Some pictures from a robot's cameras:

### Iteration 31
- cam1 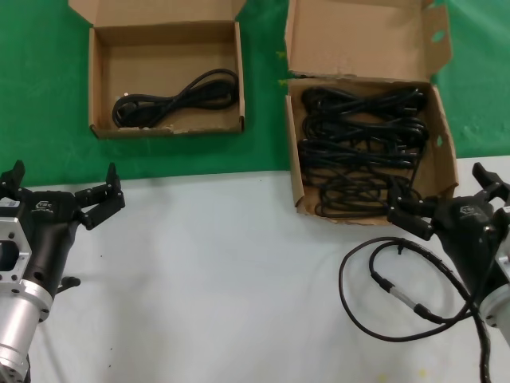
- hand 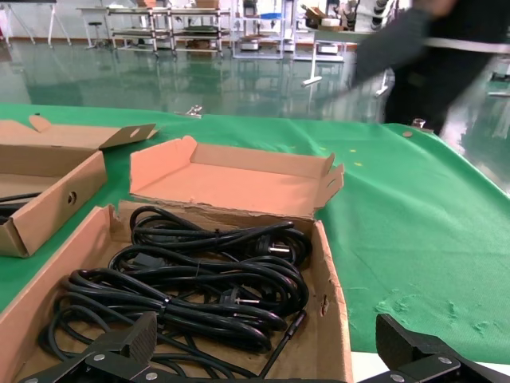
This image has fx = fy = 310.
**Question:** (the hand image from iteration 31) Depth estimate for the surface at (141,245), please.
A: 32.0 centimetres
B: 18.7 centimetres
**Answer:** A

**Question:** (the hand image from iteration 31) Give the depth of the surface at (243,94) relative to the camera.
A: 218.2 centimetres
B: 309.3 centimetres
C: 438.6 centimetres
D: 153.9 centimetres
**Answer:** B


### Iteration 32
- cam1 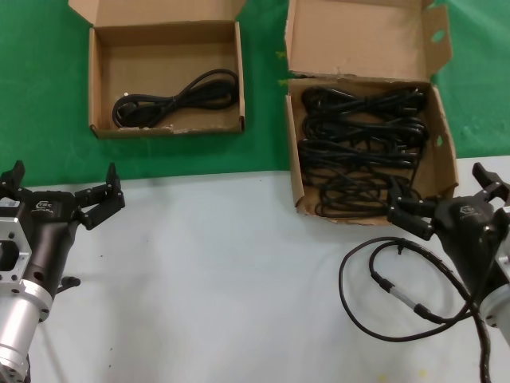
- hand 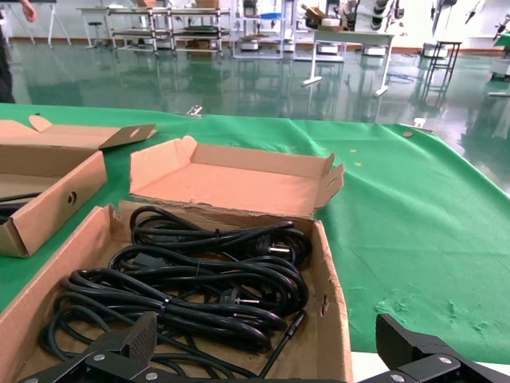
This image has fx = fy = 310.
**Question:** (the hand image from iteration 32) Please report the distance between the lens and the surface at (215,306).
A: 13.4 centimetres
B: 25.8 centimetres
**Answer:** B

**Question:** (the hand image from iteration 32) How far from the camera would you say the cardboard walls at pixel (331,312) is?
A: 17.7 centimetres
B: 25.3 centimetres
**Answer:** B

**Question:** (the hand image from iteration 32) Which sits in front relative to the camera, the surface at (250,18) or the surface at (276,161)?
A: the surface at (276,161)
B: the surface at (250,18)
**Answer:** A

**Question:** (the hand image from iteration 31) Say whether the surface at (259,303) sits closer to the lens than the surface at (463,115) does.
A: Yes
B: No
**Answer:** A

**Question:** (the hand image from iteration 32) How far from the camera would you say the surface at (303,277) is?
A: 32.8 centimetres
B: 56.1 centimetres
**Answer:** A

